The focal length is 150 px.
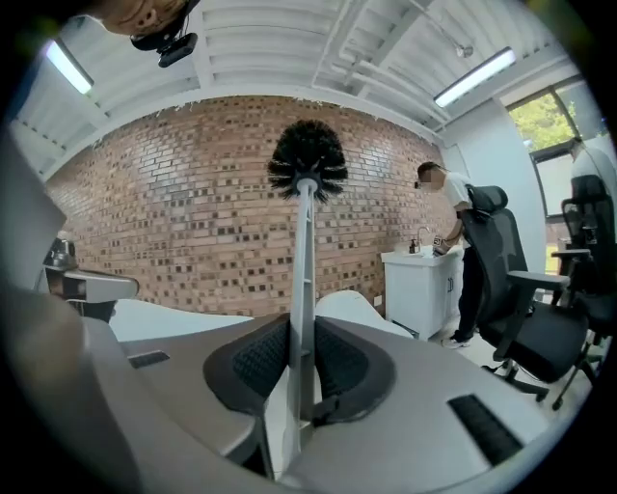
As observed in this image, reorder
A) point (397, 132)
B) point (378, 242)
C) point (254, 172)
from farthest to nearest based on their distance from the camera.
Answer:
point (397, 132) → point (378, 242) → point (254, 172)

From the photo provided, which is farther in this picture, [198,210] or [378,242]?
[378,242]

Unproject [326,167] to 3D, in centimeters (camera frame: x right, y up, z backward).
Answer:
(2.1, 6.9, -12.5)

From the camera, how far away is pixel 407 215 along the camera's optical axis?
1.355m

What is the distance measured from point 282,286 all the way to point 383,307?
98.8cm

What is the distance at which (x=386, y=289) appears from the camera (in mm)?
1226

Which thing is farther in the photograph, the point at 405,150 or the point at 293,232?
the point at 405,150

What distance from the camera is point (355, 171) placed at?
122.2 centimetres

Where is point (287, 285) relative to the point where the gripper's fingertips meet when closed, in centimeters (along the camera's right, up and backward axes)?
(-11.1, -26.9, -93.7)

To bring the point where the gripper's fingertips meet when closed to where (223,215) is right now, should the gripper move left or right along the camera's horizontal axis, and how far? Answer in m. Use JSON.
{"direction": "left", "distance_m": 0.569}

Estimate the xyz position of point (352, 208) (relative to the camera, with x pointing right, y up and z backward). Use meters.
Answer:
(0.416, 0.280, -1.193)

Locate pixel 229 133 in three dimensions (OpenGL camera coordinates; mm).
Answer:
(-616, 902, -973)

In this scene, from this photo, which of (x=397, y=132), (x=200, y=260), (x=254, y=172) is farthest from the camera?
(x=397, y=132)

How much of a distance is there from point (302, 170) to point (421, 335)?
138.1 cm

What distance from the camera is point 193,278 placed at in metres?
0.886

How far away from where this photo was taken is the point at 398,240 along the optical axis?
4.287 ft

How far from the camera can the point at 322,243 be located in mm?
1117

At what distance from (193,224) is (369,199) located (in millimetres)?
1470

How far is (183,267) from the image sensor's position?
34.34 inches

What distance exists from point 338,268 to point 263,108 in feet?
5.244

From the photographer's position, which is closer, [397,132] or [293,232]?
[293,232]

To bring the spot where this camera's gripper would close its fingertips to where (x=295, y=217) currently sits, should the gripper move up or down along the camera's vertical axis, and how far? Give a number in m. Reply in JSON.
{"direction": "up", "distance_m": 0.233}

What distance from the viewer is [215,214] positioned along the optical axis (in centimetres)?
94.3

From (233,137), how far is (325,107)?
99.4cm

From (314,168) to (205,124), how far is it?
151.5 centimetres

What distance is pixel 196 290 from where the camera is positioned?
2.907 ft

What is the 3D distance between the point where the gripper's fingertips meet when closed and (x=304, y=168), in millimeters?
123
